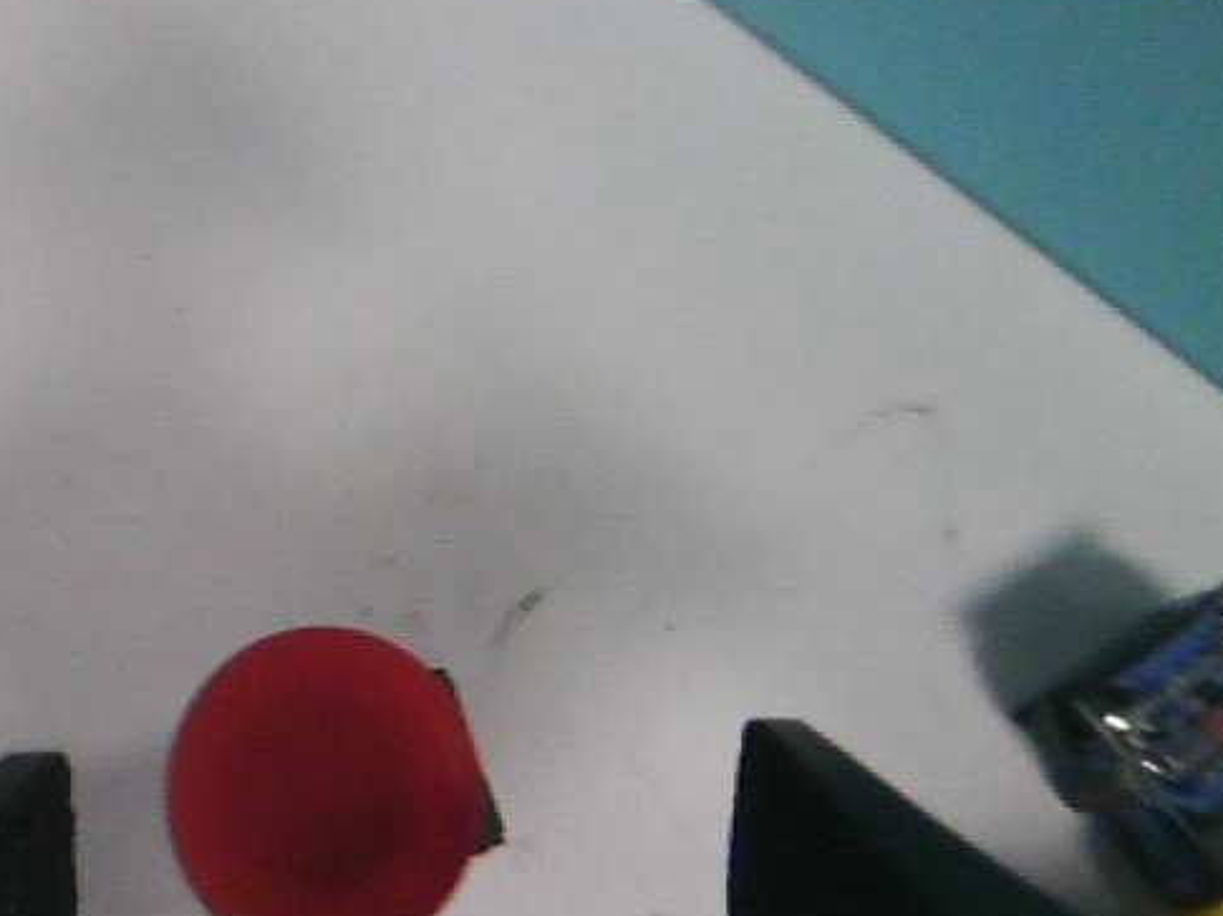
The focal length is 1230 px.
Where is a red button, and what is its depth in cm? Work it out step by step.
Position in the image: (324, 780)
Edge pixels: (174, 844), (473, 744)
Size in the image = sqrt((473 - 174)^2 + (844 - 744)^2) = 315 px
Physical size: about 4.0 cm
Distance from the camera = focal length * physical size / size in the image = 1230 * 4.0 / 315 = 15.6 cm
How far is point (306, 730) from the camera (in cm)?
16.0
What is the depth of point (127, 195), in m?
0.26
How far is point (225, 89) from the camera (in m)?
0.26
